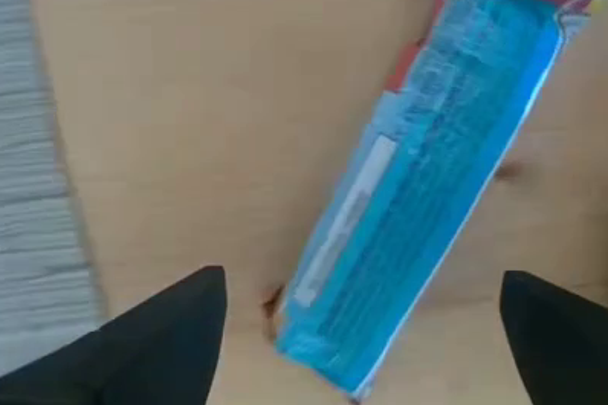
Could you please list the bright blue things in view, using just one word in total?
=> Package
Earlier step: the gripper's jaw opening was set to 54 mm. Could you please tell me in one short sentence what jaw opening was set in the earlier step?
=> The jaw opening was set to 54 mm.
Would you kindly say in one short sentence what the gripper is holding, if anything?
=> The gripper does not appear to be holding anything.
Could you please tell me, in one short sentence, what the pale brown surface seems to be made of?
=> The pale brown surface seems to be made of wood.
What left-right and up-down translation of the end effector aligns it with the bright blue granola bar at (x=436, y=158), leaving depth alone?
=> Move the gripper 1.6 centimetres to the right and 2.5 centimetres up.
